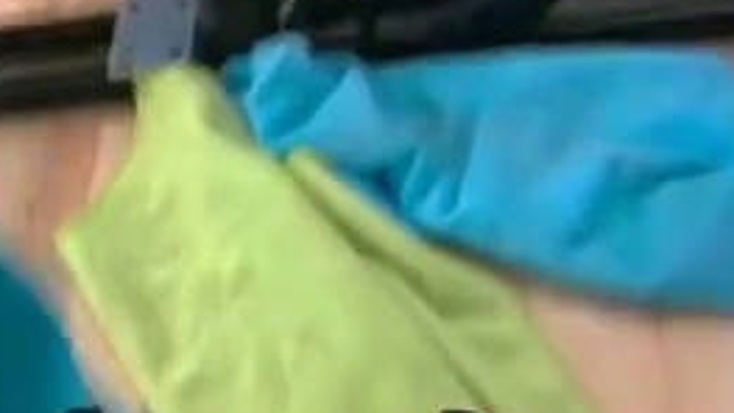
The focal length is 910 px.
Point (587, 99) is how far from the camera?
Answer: ~18.9 in
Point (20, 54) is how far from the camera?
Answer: ~22.1 in
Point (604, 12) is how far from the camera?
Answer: ~21.3 in
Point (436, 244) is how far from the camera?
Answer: ~17.4 in
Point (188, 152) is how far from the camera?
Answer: ~18.5 in
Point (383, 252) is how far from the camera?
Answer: ~16.7 in
